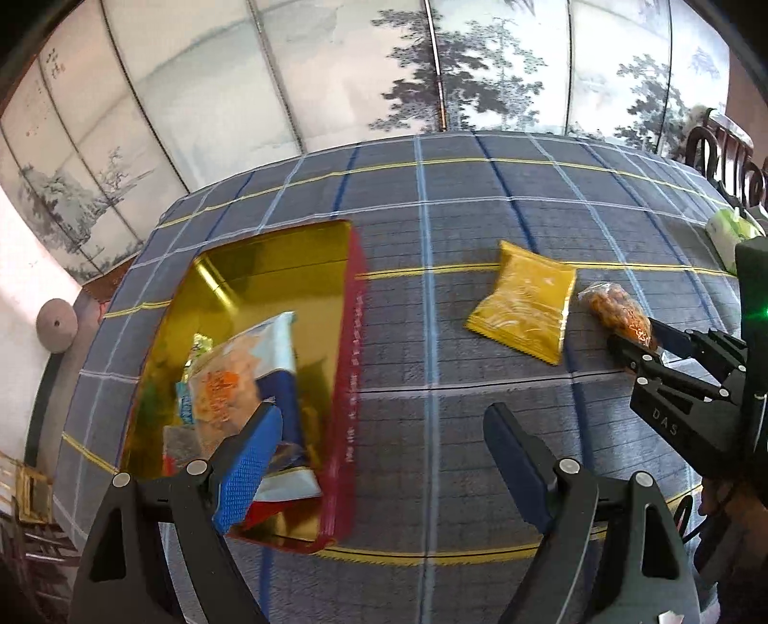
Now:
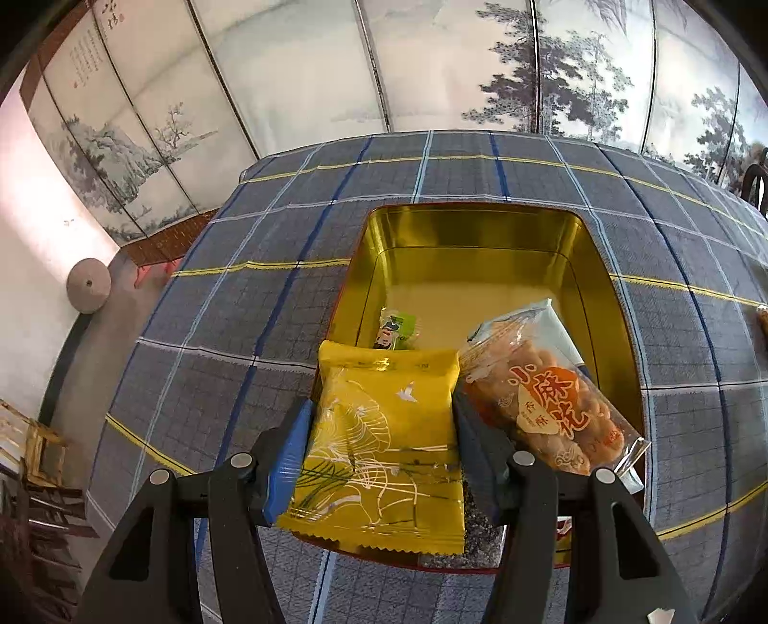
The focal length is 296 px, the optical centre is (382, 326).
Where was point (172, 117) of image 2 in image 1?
[112, 161]
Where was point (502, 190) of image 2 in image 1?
[335, 205]
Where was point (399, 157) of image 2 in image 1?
[265, 189]
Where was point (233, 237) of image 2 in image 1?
[140, 282]
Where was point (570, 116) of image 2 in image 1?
[479, 108]
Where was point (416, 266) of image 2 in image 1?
[238, 293]
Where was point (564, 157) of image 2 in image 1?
[424, 154]
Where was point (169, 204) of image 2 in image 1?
[119, 242]
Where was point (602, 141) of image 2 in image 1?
[519, 128]
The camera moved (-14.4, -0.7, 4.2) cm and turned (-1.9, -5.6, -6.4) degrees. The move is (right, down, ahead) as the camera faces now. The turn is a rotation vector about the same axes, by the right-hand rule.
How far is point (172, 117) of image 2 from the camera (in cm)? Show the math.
In image 1: (112, 161)
Lens distortion: too large to triangulate
Depth ≈ 71.2 cm
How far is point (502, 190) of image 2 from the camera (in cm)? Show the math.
In image 1: (335, 205)
Lens distortion: too large to triangulate
Depth ≈ 29.4 cm
